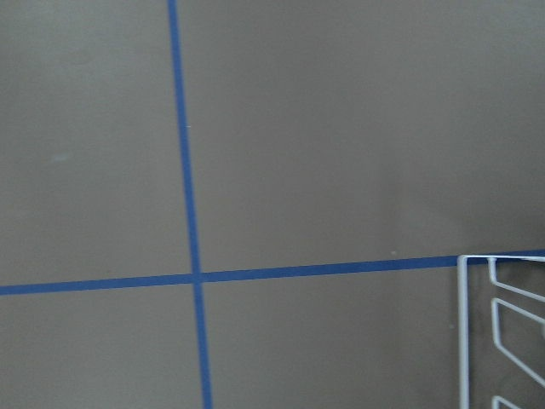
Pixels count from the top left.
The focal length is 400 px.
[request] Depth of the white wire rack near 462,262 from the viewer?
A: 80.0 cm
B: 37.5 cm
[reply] B
